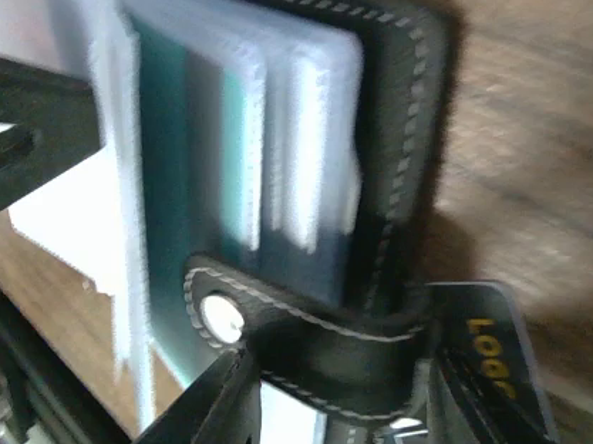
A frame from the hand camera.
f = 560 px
**Determine how far the end effector tips are from the card holder at [405, 39].
A: 2.8 cm
B: 5.8 cm
C: 4.0 cm**
B: 5.8 cm

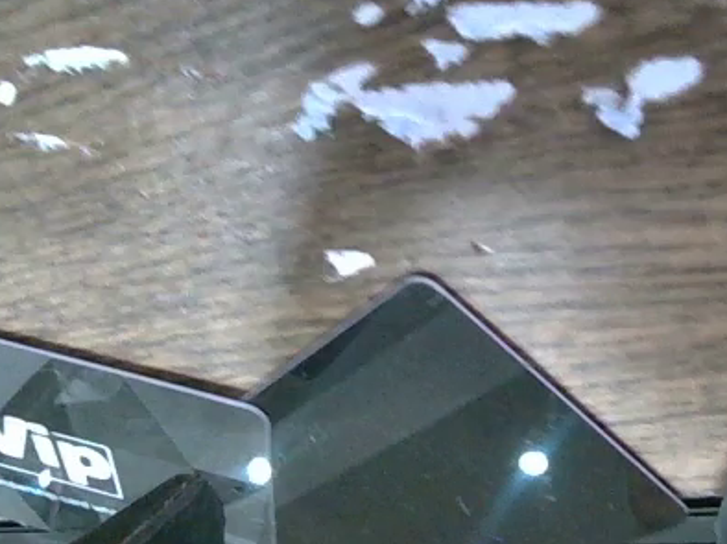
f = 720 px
**Determine how far the end effector tips are from the glossy black card at [445, 476].
A: 11.6 cm
B: 5.6 cm
C: 2.7 cm
D: 1.3 cm**
D: 1.3 cm

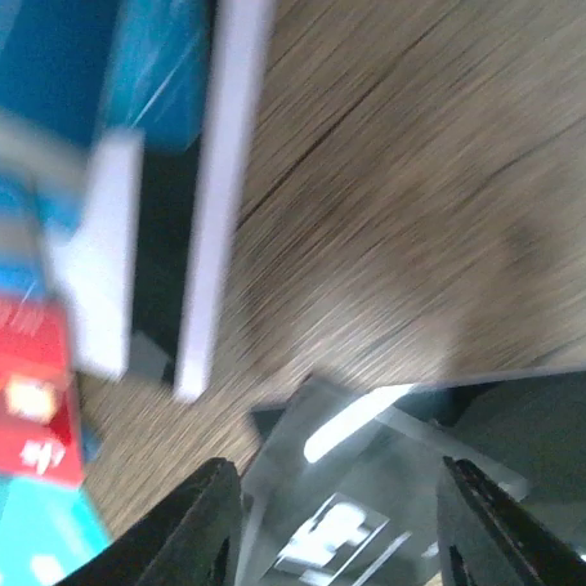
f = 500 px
**Determine how far the end effector tips are from the red card at [0, 412].
A: 43.3 cm
B: 14.8 cm
C: 8.6 cm
D: 25.3 cm**
C: 8.6 cm

